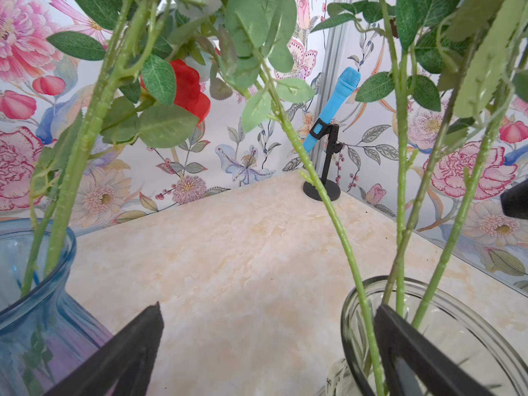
To line the hand up with the blue-to-purple vase @ (24, 340), how far left or right, and how far up or down? Tell me briefly. 15.9 cm to the left and 5.8 cm down.
How far does the blue-to-purple vase @ (24, 340) lie from the point of view of this shot? Answer in a sentence. The depth is 14.4 cm.
